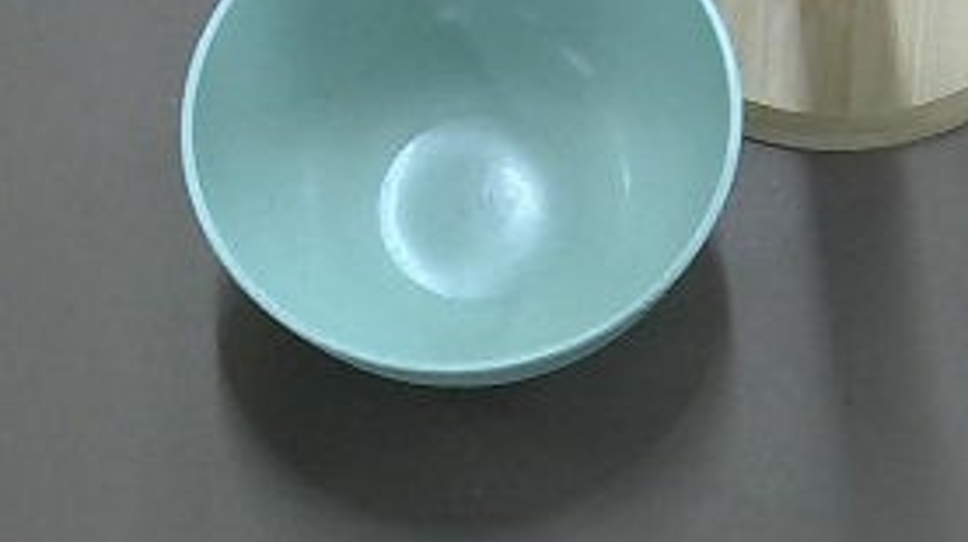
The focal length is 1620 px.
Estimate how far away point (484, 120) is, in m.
0.432
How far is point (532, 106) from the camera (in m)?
0.431
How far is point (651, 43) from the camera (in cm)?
40.7
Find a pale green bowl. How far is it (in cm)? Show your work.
Pixel: (463, 110)
Endpoints: (222, 4), (700, 243)
Span in the image = √((700 - 222)² + (243 - 4)²) = 534 px
Actual span ≈ 13.2 cm
Depth = focal length · actual span / span in the image = 1620 · 13.2 / 534 = 40.0 cm
